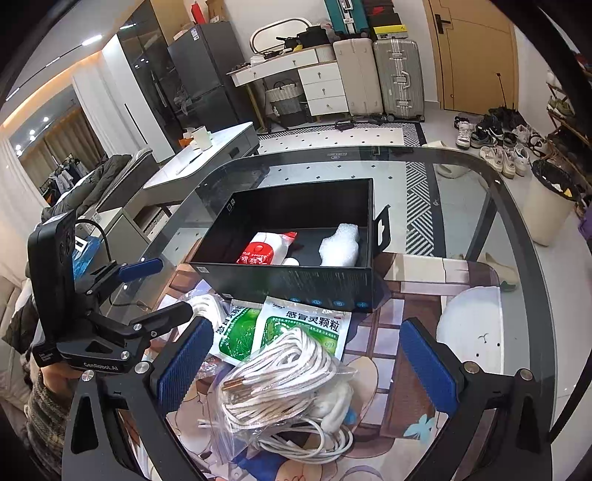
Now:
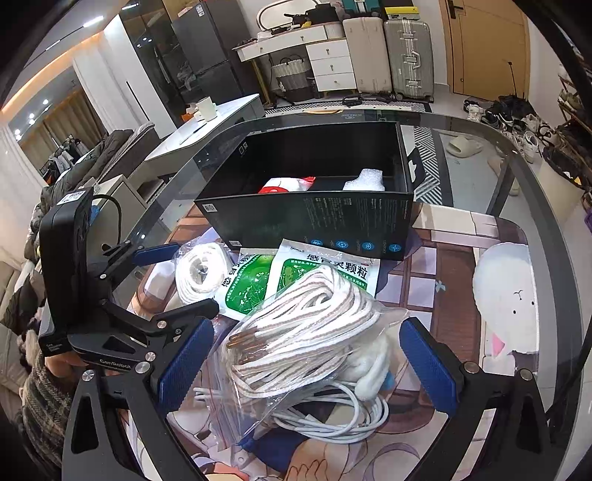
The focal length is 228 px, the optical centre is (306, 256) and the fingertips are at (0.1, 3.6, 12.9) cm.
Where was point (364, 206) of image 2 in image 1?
[330, 278]
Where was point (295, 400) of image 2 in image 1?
[276, 429]
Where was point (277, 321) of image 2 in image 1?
[259, 373]
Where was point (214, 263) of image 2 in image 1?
[210, 314]
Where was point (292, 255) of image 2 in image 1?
[273, 313]
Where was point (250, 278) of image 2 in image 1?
[240, 330]
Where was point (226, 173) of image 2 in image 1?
[215, 233]
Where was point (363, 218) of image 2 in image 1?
[330, 285]
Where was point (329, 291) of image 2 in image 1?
[298, 351]
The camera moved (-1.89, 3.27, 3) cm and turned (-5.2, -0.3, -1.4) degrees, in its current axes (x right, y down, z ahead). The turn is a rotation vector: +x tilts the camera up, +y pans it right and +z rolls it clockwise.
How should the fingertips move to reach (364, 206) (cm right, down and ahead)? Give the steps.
In image 1: (330, 278)
Lens distortion: small
Without the rotation = (330, 278) rotated by (5.2, 0.3, 1.4) degrees = (331, 258)
Disparity in y = 258 - 206 = 52 px
Pixels from centre = 258 - 256 = 2 px
Depth = (focal length * move down - pixels from centre * move ahead) / disparity = (228 * 3.27 - 2 * 3) / 52 = (745.56 - 6) / 52 = 739.56 / 52 = 14.2 cm
Right of the camera = (x - centre x) * depth / focal length = (364 - 306) * 14.2 / 228 = 3.6 cm
Down from the camera = (y - centre y) * depth / focal length = (206 - 256) * 14.2 / 228 = -3.1 cm
From the fingertips = (right, down, depth) - fingertips = (3.6, -3.1, 14.2) - (0.1, 3.6, 12.9) = (3.5, -6.7, 1.3) cm
Between the fingers? no
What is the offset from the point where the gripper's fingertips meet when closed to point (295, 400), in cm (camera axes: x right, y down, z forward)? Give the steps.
In image 1: (276, 429)
Lens distortion: too large to triangulate
Estimated depth ≈ 11.7 cm
Right of the camera ≈ -0.7 cm
Down from the camera ≈ 8.6 cm
From the fingertips = (right, down, depth) - fingertips = (-0.7, 8.6, 11.7) - (0.1, 3.6, 12.9) = (-0.8, 5.0, -1.2) cm
Between the fingers? no
